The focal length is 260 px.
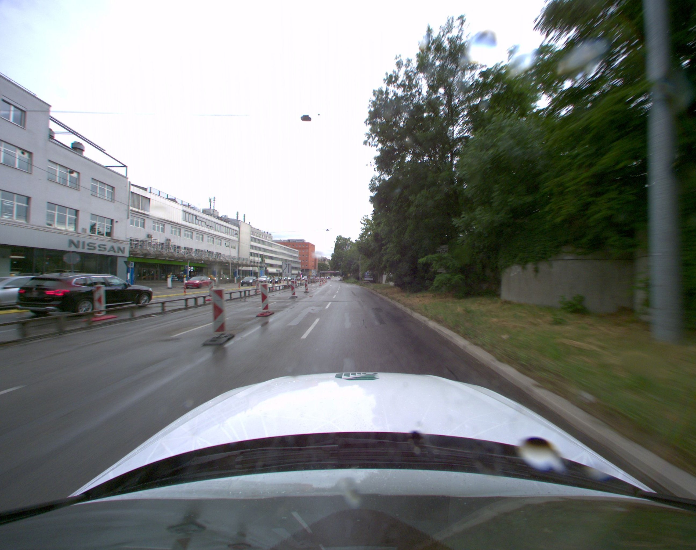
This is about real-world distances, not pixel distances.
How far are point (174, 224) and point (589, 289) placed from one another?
67102mm

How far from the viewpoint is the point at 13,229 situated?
2109 cm

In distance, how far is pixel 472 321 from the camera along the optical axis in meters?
6.79

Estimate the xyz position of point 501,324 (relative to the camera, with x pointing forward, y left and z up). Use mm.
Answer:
(6299, -3587, -1203)

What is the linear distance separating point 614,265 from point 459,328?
185 inches

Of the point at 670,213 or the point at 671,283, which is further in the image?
the point at 671,283

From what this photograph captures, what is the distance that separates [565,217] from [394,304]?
8.13 m

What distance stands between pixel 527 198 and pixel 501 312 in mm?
3684

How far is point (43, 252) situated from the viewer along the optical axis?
922 inches

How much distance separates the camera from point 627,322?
574 cm

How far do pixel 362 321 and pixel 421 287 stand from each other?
10.4m

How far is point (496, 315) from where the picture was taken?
719 cm

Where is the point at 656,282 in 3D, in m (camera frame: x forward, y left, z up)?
(4.40, -5.14, -0.15)

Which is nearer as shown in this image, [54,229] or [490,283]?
[490,283]

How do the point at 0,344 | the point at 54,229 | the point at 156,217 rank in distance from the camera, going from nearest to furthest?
the point at 0,344, the point at 54,229, the point at 156,217

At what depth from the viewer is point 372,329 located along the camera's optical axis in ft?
24.3

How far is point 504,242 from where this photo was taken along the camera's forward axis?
9762mm

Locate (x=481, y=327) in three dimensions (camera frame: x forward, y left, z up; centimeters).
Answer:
(625, -309, -127)

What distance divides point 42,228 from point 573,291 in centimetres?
3804

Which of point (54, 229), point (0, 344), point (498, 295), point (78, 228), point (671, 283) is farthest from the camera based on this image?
point (78, 228)

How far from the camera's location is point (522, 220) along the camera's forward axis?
896 cm

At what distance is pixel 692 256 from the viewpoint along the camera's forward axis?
4581 mm

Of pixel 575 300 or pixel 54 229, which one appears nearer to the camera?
pixel 575 300
